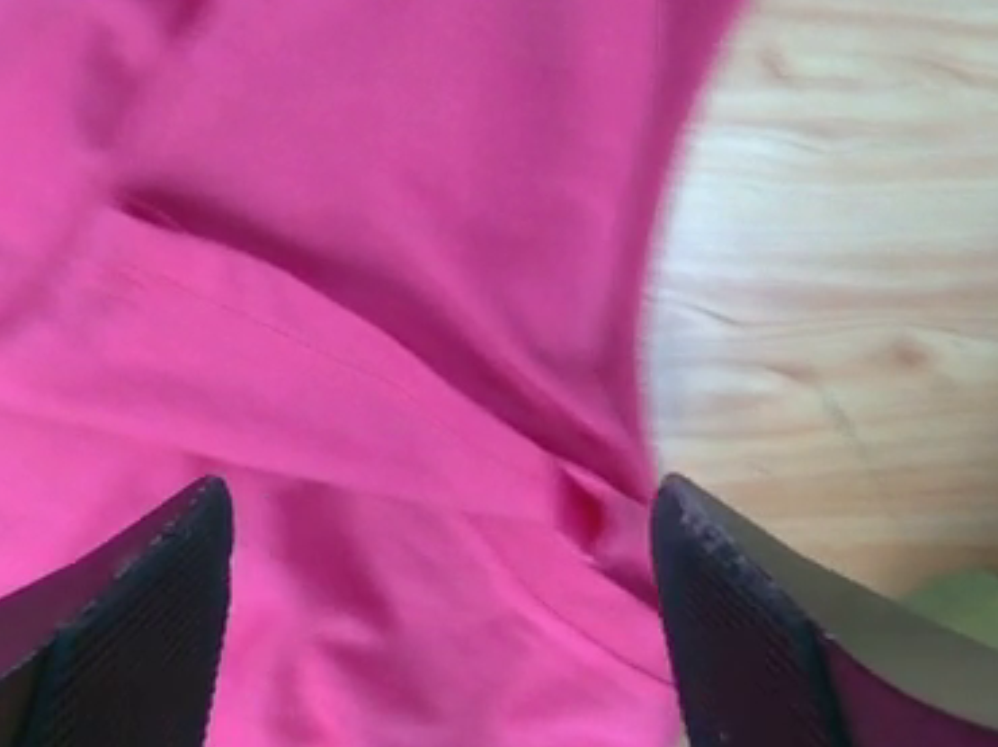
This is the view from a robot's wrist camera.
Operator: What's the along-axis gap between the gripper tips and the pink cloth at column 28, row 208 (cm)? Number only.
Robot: 10.9
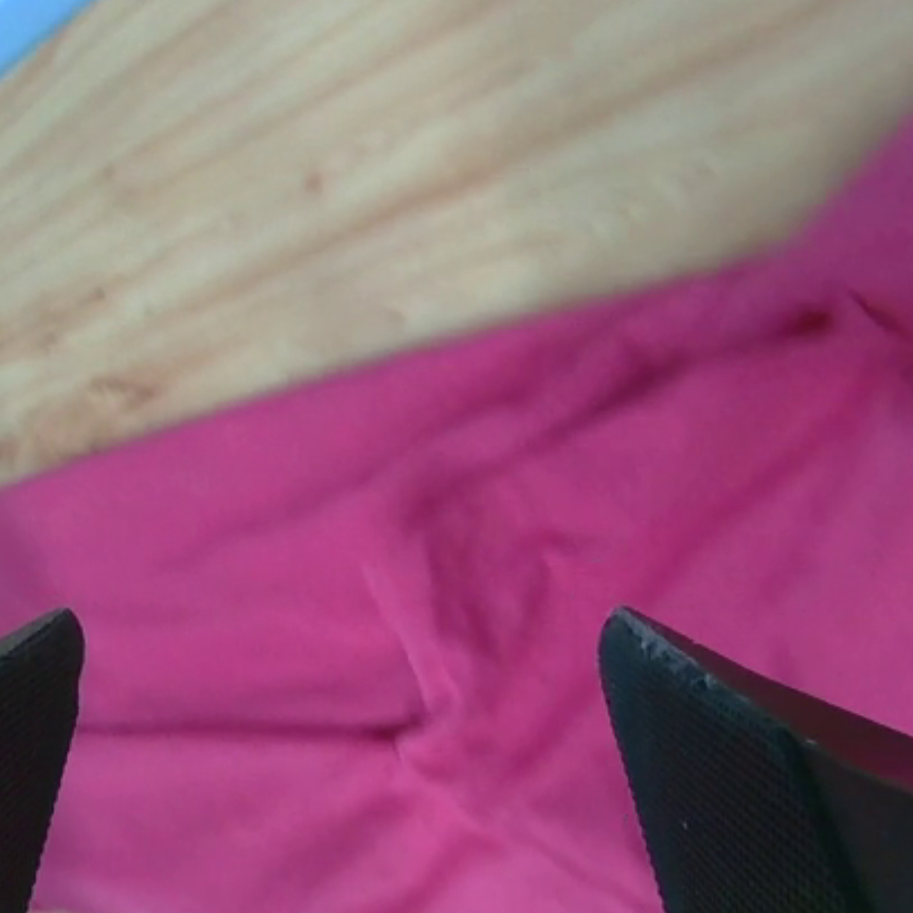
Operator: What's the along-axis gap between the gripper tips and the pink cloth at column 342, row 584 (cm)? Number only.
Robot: 9.3
